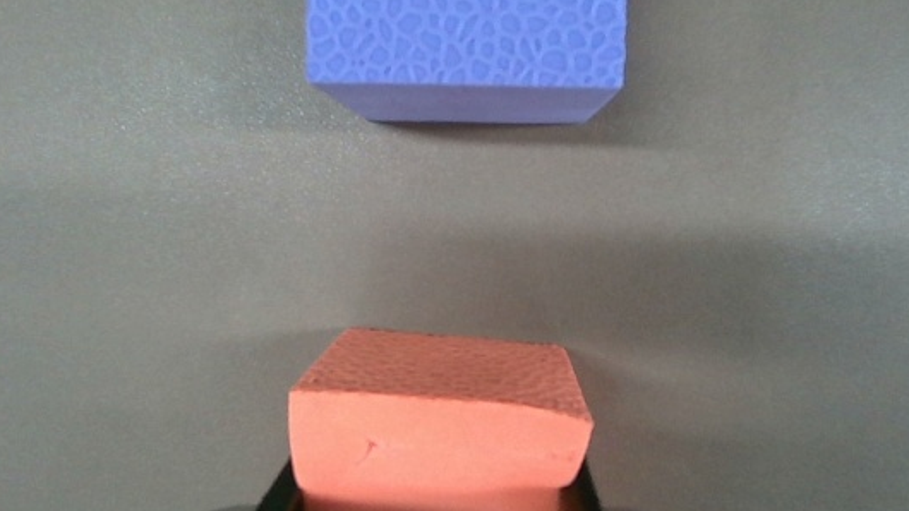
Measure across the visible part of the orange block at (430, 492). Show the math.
Real size ≈ 5.1 cm
Edge pixels: (302, 489), (557, 495)
Size in the image = √((557 - 302)² + (495 - 489)²) = 255 px
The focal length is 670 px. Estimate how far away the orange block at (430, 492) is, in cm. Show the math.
Depth = focal length · real size / size in the image = 670 · 5.1 / 255 = 13.4 cm
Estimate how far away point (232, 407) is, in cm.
18.8
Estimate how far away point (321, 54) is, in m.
0.122
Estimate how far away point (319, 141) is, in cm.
18.2
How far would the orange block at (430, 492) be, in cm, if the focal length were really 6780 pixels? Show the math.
Depth = focal length · real size / size in the image = 6780 · 5.1 / 255 = 135.6 cm
